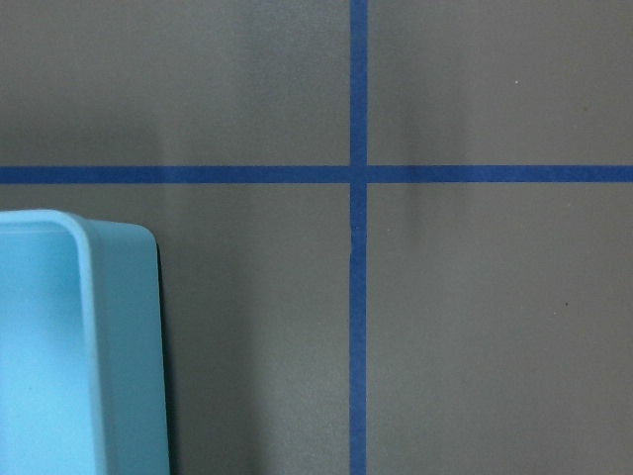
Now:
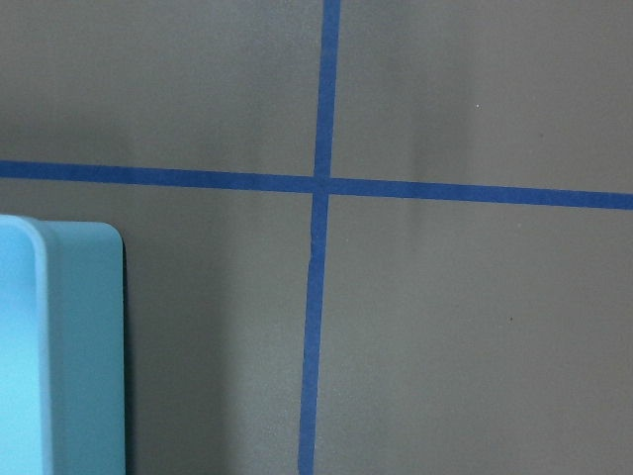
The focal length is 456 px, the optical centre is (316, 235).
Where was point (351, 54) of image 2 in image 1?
[382, 37]
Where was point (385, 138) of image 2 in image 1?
[422, 121]
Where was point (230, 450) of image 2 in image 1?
[278, 458]
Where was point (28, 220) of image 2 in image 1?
[72, 216]
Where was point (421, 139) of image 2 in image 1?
[460, 119]
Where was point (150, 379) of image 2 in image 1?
[191, 387]
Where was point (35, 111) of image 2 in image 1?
[60, 114]
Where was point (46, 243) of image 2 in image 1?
[90, 241]
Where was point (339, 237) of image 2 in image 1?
[380, 227]
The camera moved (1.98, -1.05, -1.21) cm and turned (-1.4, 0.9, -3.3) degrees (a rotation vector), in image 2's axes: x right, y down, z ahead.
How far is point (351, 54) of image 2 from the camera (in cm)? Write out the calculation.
Match in image 1: (382, 37)
Lens distortion: small
Without the rotation = (382, 37) rotated by (1.4, -0.9, 3.3) degrees = (387, 28)
Shift in x = 387 − 351 = 36 px
Pixels from centre = 387 − 316 = 71 px
Depth = (focal length × move right − pixels from centre × move ahead) / shift = (456 × 1.98 − 71 × (-1.21)) / 36 = (902.88 − (-85.91)) / 36 = 988.79 / 36 = 27.5 cm
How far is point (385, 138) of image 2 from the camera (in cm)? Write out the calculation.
Match in image 1: (422, 121)
Lens distortion: small
Without the rotation = (422, 121) rotated by (1.4, -0.9, 3.3) degrees = (422, 116)
Shift in x = 422 − 385 = 37 px
Pixels from centre = 422 − 316 = 106 px
Depth = (focal length × move right − pixels from centre × move ahead) / shift = (456 × 1.98 − 106 × (-1.21)) / 37 = (902.88 − (-128.26)) / 37 = 1031.14 / 37 = 27.9 cm
